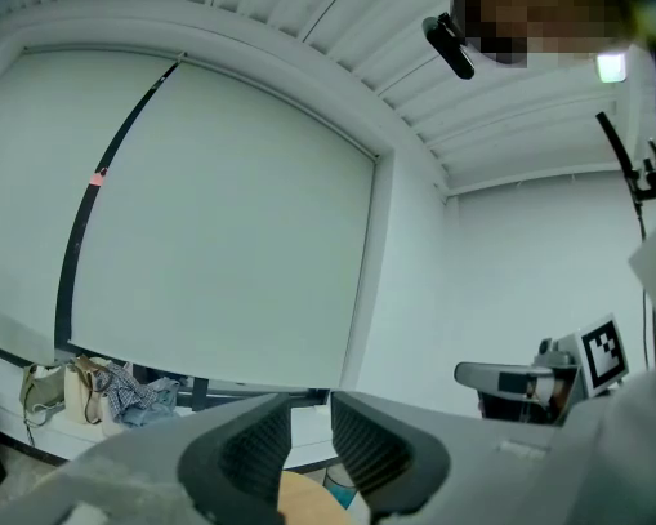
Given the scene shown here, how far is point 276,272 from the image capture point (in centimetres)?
105.2

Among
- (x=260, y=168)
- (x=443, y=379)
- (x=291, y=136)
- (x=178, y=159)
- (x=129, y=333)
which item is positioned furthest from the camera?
(x=443, y=379)

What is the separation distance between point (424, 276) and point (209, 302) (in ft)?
5.24

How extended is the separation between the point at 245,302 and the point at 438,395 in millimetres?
1873

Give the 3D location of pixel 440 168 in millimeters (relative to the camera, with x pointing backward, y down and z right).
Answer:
(-1855, -992, 1167)

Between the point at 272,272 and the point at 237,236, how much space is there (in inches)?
10.71

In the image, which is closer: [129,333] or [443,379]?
[129,333]

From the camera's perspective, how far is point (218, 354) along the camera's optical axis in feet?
2.75

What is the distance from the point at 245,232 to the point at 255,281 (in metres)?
0.27

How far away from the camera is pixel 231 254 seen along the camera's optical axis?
931mm

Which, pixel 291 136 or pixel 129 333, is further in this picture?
pixel 291 136

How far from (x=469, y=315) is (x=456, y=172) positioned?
1.47 m

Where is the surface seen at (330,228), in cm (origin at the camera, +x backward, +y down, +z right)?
(-128.2, -22.1, 1.9)

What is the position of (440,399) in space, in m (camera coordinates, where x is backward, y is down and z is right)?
(-1.429, 1.214, 1.087)

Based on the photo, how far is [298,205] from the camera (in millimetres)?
1166

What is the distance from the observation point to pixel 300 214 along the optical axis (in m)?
1.17

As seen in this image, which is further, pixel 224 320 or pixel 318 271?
pixel 318 271

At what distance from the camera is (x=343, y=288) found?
50.78 inches

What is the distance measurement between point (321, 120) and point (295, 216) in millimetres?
822

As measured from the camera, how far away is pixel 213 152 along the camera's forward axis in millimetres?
911

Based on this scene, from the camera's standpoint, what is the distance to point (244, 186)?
0.99 metres

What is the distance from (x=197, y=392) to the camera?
2.529 feet

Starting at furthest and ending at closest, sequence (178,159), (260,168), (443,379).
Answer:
(443,379) > (260,168) > (178,159)
